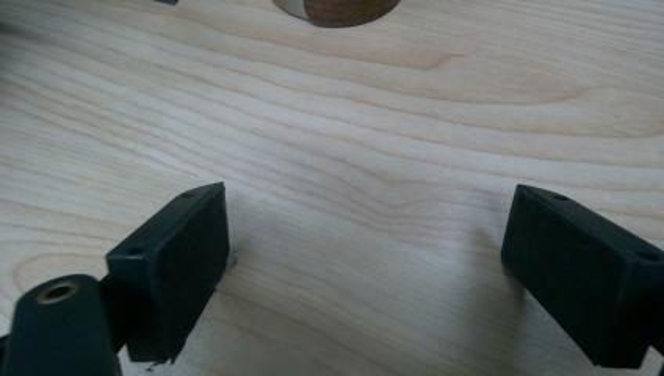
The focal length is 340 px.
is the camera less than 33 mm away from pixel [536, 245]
no
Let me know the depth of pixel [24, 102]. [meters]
about 0.132 m
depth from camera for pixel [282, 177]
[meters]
about 0.115 m
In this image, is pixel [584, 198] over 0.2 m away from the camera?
no
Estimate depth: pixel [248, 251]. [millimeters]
about 104 mm
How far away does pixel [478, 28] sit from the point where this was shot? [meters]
about 0.147 m
